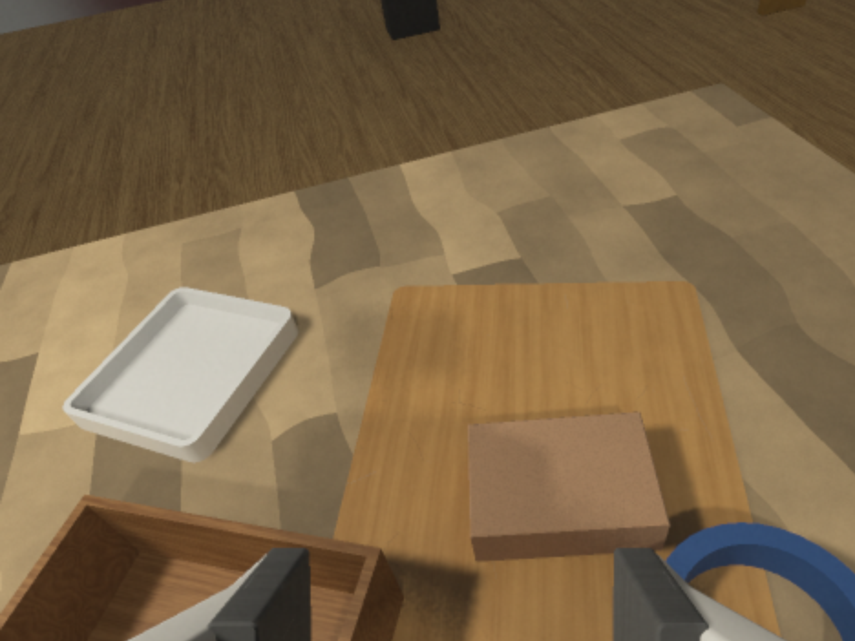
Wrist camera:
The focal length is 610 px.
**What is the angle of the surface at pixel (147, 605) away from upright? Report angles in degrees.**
90

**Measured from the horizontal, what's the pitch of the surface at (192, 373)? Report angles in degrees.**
0

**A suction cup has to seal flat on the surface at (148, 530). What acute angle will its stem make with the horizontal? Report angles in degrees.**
0

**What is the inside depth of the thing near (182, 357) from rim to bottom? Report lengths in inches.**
0.5

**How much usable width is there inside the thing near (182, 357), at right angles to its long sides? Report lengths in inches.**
3.9

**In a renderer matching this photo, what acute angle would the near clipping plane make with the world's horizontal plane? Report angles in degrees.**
46

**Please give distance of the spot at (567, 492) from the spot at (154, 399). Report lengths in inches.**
11.2

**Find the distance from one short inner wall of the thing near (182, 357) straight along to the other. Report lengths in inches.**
4.5

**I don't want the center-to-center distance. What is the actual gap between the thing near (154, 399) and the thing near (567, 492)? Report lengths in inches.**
6.2

